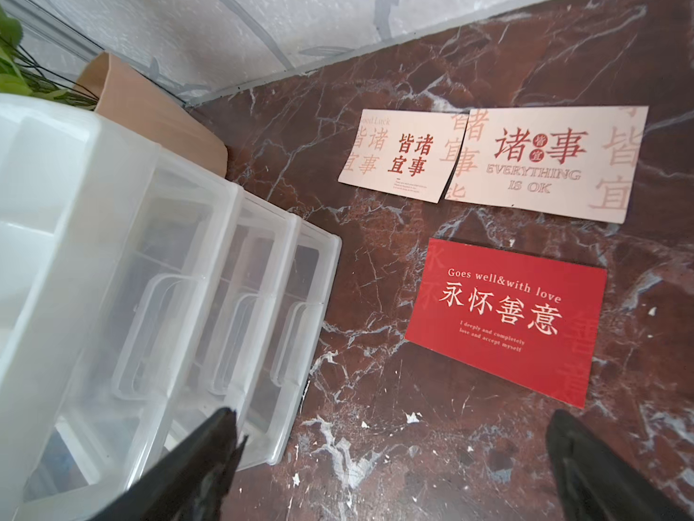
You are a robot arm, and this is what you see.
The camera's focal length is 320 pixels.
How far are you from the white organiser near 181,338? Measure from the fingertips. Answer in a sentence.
The distance from the fingertips to the white organiser near 181,338 is 228 millimetres.
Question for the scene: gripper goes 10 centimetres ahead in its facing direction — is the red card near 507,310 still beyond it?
Yes
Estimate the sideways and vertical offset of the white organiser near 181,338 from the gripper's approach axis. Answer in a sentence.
Aligning the claw with the white organiser near 181,338 in the gripper's frame takes 166 millimetres to the left and 89 millimetres down.
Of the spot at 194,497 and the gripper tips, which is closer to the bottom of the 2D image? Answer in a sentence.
The spot at 194,497 is nearer the bottom of the 2D image than the gripper tips.
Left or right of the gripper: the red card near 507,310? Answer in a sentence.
Measured against the claw, the red card near 507,310 lies right.
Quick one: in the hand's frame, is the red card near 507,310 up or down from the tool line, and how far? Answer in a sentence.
The up/down offset of the red card near 507,310 from the tool axis, in the end effector's frame, is 78 millimetres down.
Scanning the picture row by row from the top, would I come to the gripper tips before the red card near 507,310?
No.
